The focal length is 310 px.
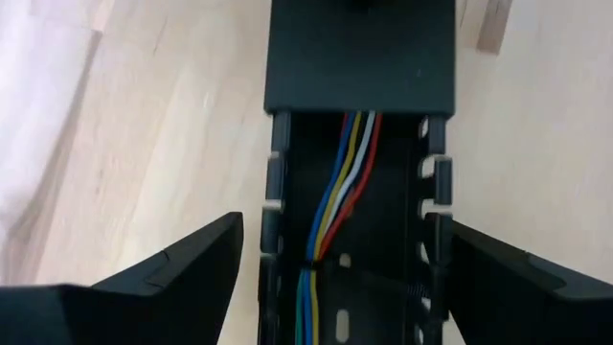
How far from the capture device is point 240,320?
0.402 ft

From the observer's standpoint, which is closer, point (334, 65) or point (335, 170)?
point (334, 65)

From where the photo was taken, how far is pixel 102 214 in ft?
0.435

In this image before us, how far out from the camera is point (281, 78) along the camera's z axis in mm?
87

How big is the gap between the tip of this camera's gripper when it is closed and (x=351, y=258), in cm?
1.4

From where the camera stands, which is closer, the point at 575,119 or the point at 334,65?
the point at 334,65

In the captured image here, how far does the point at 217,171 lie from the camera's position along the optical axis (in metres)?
0.130

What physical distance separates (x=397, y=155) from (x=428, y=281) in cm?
4.6

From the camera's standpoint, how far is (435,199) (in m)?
0.086

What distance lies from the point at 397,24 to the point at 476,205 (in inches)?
2.93

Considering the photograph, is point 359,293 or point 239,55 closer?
point 359,293

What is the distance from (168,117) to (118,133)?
2.4 centimetres

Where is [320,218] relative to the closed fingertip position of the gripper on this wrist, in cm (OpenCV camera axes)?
(-0.6, -0.4, 0.2)

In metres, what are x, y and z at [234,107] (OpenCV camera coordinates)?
(-0.032, -0.029, 0.132)

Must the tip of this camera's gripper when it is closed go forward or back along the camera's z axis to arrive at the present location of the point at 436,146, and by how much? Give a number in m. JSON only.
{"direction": "back", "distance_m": 0.024}

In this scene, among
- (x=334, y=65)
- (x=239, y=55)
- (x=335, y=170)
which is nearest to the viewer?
(x=334, y=65)

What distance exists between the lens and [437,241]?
0.086 meters

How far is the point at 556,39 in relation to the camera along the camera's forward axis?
0.123 metres

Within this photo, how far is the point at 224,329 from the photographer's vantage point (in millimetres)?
123

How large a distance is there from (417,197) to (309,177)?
3.8 cm

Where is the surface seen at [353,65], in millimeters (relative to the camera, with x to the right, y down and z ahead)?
(12, -31, 86)

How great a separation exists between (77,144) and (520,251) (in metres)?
0.171

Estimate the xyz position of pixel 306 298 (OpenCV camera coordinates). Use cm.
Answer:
(-0.1, 4.4, 11.0)

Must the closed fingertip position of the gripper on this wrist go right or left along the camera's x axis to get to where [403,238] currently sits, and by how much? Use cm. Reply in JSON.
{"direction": "right", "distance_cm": 2.5}

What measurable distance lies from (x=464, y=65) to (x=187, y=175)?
123 millimetres

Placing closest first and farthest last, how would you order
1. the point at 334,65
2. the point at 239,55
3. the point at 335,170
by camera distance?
the point at 334,65, the point at 335,170, the point at 239,55

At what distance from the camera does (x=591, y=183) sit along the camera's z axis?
11.6 centimetres
